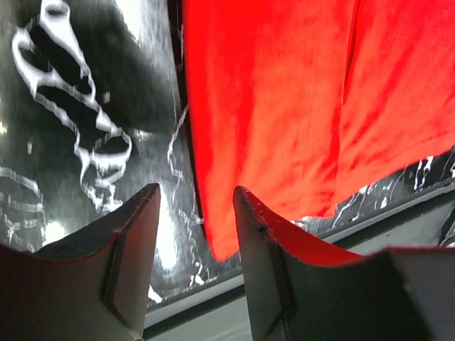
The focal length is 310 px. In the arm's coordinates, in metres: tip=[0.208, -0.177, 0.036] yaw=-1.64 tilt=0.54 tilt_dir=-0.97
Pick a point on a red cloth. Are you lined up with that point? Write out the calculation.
Red cloth: at (321, 72)
Where the gripper would land: (177, 165)
Gap right in the image ~ 0.086 m
Gap up in the image ~ 0.043 m
Image right, in the arm's axes = (cos(yaw), sin(yaw)) = (cos(-1.64), sin(-1.64)) = (-0.069, -0.998)
Image up, in the arm's axes = (-sin(yaw), cos(yaw)) = (0.998, -0.069)
Move = gap right * image right + gap up * image up = 0.086 * (-0.069, -0.998) + 0.043 * (0.998, -0.069) = (0.037, -0.089) m
Goal = tip + move = (0.208, -0.177) + (0.037, -0.089) = (0.245, -0.266) m
Length of the move = sqrt(0.037**2 + (-0.089)**2) = 0.096 m
Lined up (within 0.02 m)? 0.096 >= 0.02, so no
